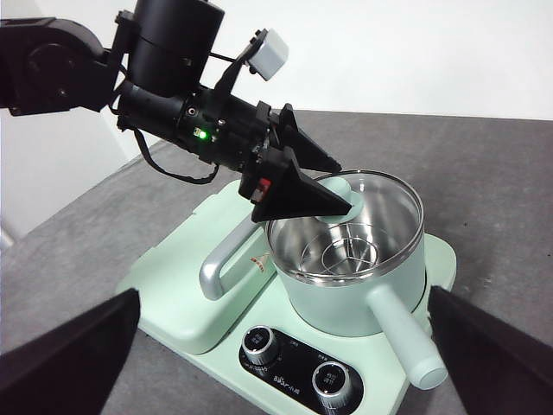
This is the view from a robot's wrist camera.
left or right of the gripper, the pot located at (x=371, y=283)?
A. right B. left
A

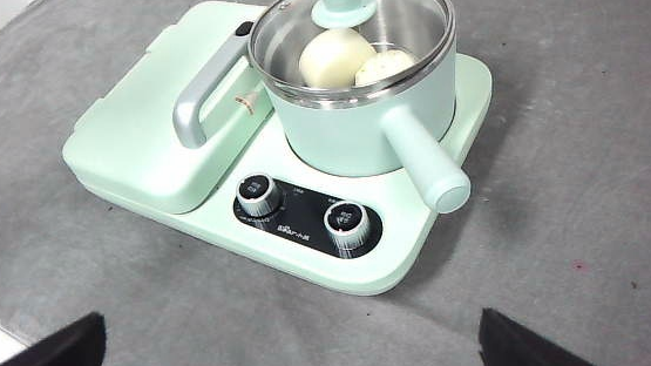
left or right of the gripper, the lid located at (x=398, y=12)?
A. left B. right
B

